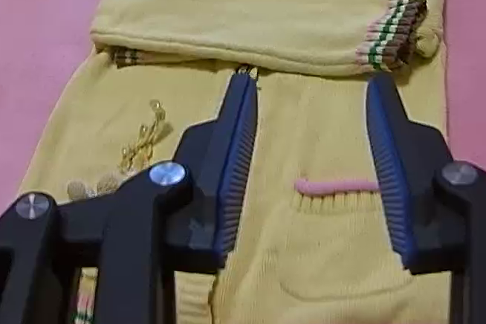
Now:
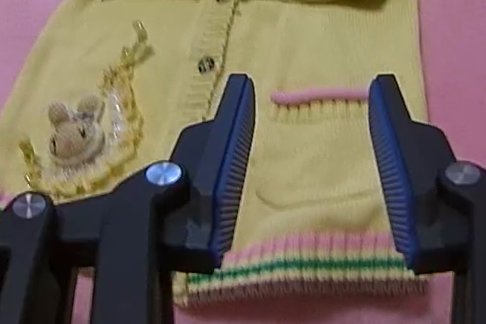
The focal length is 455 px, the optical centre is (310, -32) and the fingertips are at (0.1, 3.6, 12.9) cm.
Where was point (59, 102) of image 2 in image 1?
[78, 181]
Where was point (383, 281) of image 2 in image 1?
out of view
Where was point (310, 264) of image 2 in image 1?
out of view
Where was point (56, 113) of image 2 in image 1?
[75, 191]
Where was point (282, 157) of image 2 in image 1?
[305, 249]
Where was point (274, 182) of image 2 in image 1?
[298, 274]
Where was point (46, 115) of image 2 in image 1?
[65, 192]
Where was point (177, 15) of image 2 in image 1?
[196, 89]
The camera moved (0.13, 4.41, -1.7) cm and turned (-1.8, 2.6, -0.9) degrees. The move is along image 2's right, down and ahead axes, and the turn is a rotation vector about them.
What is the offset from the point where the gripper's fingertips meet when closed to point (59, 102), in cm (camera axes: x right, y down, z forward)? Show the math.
Match in image 1: (78, 181)
Lens distortion: too large to triangulate
Depth ≈ 28.7 cm
Right of the camera ≈ -18.4 cm
Down from the camera ≈ 9.9 cm
Offset = (right, down, depth) - fingertips = (-18.4, 9.9, 28.7) - (0.1, 3.6, 12.9) = (-18.5, 6.3, 15.8) cm
Between the fingers? no
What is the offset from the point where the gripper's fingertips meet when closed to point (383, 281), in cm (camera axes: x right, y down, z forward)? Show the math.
Match in image 1: out of view, so can't triangulate
Depth ≈ 18.0 cm
Right of the camera ≈ 3.5 cm
Down from the camera ≈ 15.1 cm
Offset = (right, down, depth) - fingertips = (3.5, 15.1, 18.0) - (0.1, 3.6, 12.9) = (3.4, 11.5, 5.1) cm
Between the fingers? no
